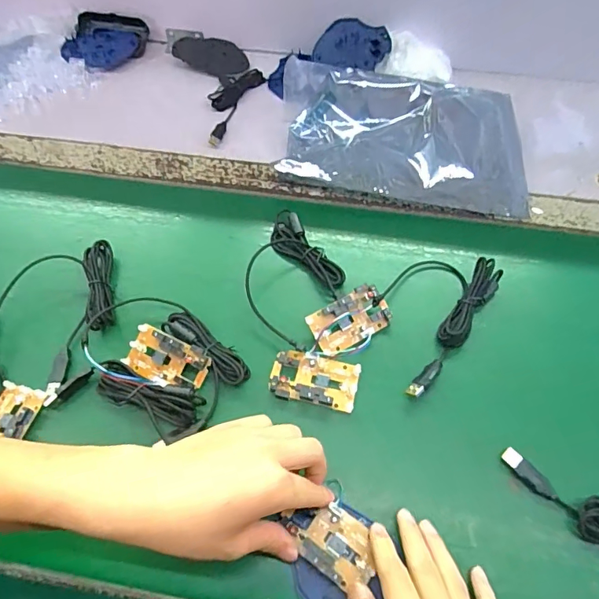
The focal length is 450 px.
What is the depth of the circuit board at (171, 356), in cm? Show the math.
Edge pixels: (129, 342), (206, 378)
Physical size ≈ 7.7 cm
Size in the image = sqrt((206 - 129)^2 + (378 - 342)^2) = 85 px
Distance from the camera = focal length * physical size / size in the image = 450 * 7.7 / 85 = 40.8 cm
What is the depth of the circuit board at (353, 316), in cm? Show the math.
Edge pixels: (316, 346), (388, 305)
Physical size ≈ 7.8 cm
Size in the image = sqrt((388 - 316)^2 + (346 - 305)^2) = 83 px
Distance from the camera = focal length * physical size / size in the image = 450 * 7.8 / 83 = 42.3 cm
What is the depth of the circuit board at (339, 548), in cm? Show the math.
Edge pixels: (342, 504), (342, 591)
Physical size ≈ 6.6 cm
Size in the image = 591 - 504 = 87 px
Distance from the camera = focal length * physical size / size in the image = 450 * 6.6 / 87 = 34.1 cm
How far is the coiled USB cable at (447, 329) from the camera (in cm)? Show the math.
Edge pixels: (502, 270), (406, 394)
Physical size ≈ 15.1 cm
Size in the image = sqrt((502 - 406)^2 + (394 - 270)^2) = 157 px
Distance from the camera = focal length * physical size / size in the image = 450 * 15.1 / 157 = 43.3 cm
